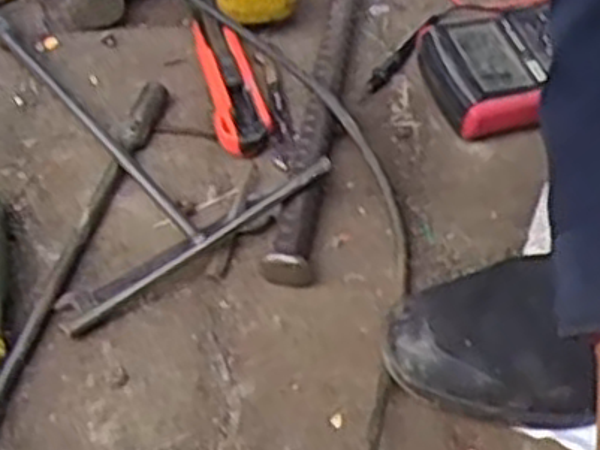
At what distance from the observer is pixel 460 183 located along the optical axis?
649 mm

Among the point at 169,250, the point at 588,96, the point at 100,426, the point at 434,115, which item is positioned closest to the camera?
the point at 588,96

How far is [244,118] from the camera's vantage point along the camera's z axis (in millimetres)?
659

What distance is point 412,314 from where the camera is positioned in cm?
53.3

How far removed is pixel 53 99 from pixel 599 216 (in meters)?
0.470

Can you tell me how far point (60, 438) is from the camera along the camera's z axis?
0.520 m

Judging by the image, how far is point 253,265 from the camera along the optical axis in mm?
597

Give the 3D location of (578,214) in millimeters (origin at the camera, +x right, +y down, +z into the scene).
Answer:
(86, -3, 316)

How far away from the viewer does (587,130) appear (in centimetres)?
30.8

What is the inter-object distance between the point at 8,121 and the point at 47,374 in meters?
0.217

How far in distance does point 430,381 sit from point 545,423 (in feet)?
0.210

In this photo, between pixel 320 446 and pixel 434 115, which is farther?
pixel 434 115

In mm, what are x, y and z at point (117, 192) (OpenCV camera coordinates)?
(-116, -21, 627)

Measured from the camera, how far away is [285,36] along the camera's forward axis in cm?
73.2

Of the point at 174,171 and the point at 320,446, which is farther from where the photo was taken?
the point at 174,171

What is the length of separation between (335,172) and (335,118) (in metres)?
0.046

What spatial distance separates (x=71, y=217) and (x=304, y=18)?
24.3 centimetres

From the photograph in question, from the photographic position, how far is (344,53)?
0.700 metres

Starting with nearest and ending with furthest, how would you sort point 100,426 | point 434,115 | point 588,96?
point 588,96
point 100,426
point 434,115

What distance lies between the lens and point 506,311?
525 mm

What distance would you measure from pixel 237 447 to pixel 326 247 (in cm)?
14.5

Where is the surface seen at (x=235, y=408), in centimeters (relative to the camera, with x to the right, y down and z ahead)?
(-3.5, 10.0, 53.6)

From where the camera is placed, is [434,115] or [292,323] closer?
[292,323]
